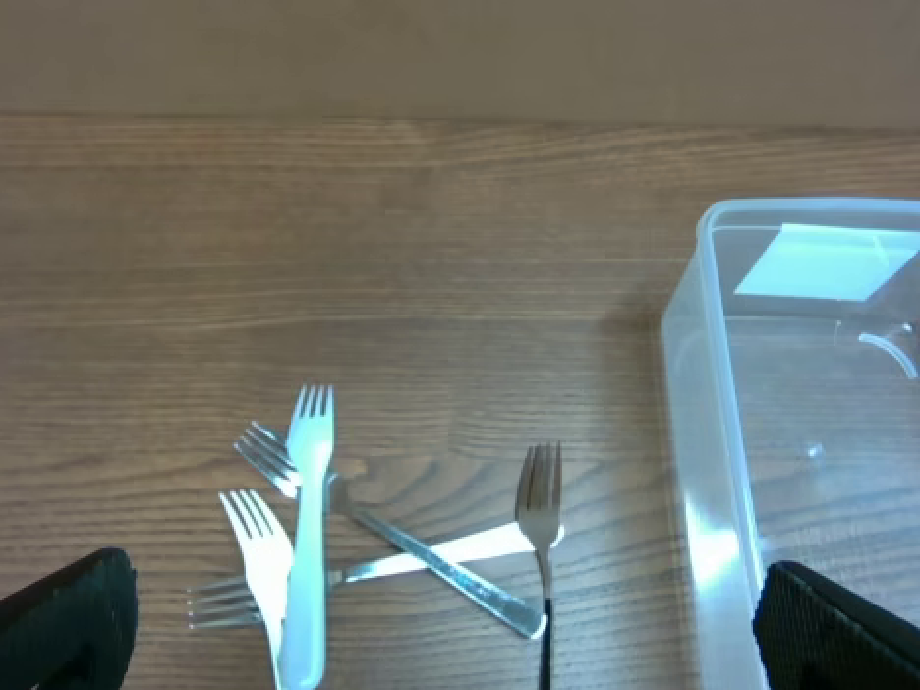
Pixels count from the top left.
**Question:** Suppose a hand presses on the camera-view left side of the metal fork near <537, 508> and shoves it sideways; will the metal fork near <537, 508> go away from the gripper or toward the gripper?
a) away from the gripper
b) toward the gripper
**Answer:** a)

**Question:** In a coordinate system for this image where y increases upward, would the dark handle near <547, 641> get a higher y value than the metal fork near <537, 508>?
a) yes
b) no
**Answer:** b)

